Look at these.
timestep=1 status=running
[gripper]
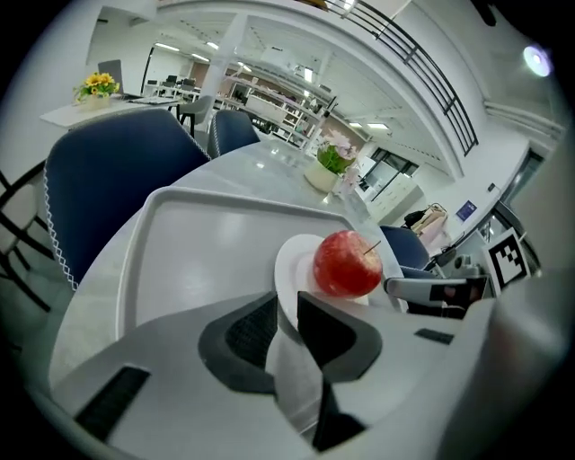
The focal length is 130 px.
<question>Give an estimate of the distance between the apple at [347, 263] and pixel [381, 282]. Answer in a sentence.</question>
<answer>Going straight from the apple at [347, 263] to pixel [381, 282] covers 0.19 m.</answer>
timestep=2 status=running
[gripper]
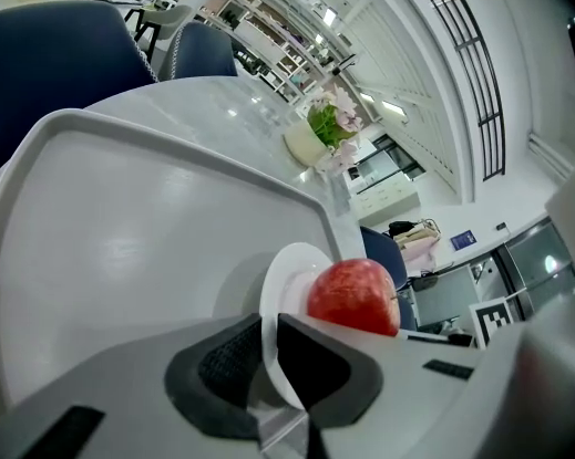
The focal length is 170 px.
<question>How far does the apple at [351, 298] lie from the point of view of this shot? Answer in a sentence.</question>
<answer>From the viewpoint of this photo, the apple at [351, 298] is 0.12 m away.</answer>
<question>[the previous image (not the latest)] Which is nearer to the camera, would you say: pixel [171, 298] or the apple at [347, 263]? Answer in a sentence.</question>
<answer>Of pixel [171, 298] and the apple at [347, 263], the lower depth value goes to pixel [171, 298].</answer>
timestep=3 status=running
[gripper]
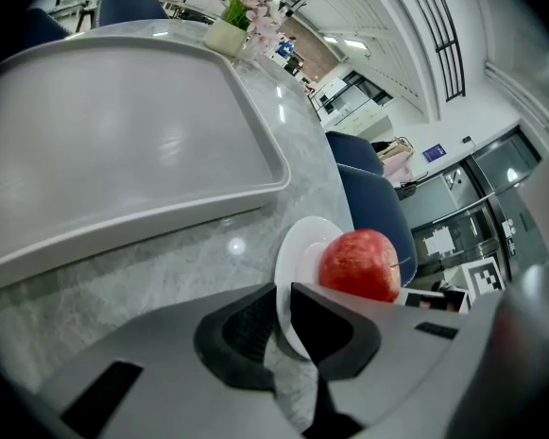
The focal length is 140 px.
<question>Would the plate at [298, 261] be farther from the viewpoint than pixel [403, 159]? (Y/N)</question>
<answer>N</answer>
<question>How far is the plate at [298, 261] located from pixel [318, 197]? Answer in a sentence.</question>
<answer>The estimated distance from pixel [318, 197] to the plate at [298, 261] is 0.12 m.</answer>
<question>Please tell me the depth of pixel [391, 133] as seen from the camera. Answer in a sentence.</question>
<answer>The camera is separated from pixel [391, 133] by 2.50 m.</answer>
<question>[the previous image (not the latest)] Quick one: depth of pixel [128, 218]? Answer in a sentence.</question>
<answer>Pixel [128, 218] is at a depth of 0.09 m.</answer>
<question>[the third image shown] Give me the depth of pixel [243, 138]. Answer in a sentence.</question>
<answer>Pixel [243, 138] is at a depth of 0.13 m.</answer>
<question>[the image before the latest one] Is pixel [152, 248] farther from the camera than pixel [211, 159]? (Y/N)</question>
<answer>N</answer>
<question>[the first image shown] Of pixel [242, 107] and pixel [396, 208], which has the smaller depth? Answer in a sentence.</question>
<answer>Of pixel [242, 107] and pixel [396, 208], the lower depth value goes to pixel [242, 107].</answer>
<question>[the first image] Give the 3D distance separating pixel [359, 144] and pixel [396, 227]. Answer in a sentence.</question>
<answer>A string stretched from pixel [359, 144] to pixel [396, 227] would measure 6.74 m.</answer>
